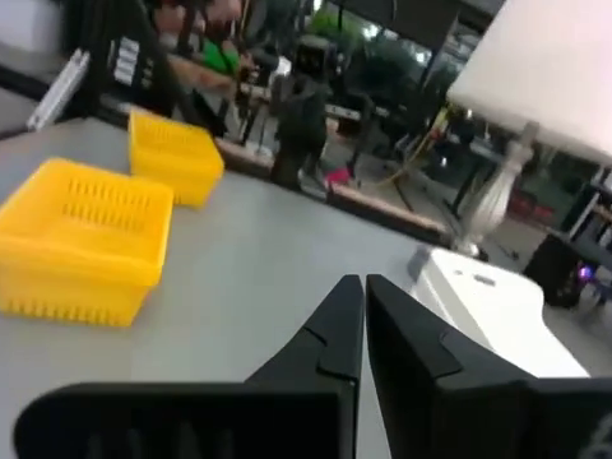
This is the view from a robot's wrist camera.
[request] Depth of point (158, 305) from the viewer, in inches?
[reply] 15
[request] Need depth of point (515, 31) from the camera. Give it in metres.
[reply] 0.50
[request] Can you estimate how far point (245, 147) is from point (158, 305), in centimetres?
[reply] 48
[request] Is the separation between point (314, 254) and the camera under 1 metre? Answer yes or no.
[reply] yes
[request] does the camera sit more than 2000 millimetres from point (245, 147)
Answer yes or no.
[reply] no
